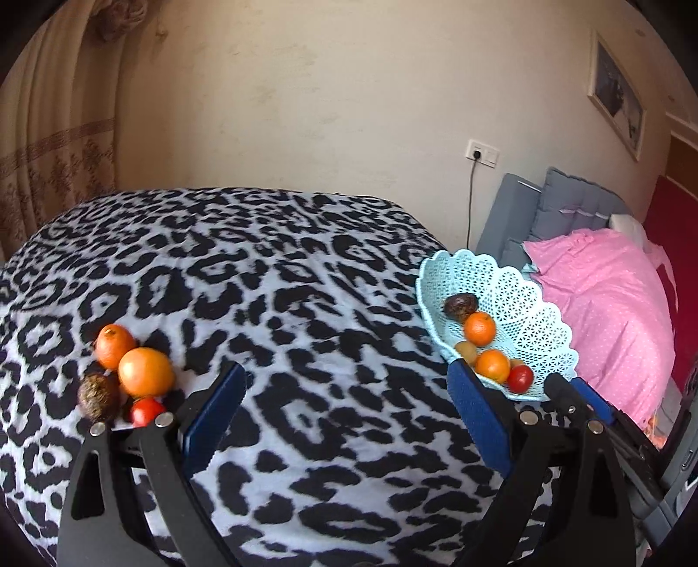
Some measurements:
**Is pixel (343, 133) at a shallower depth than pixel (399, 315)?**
No.

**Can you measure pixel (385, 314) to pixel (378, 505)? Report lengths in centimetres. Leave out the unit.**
19.3

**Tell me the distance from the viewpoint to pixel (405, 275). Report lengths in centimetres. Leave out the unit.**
35.4

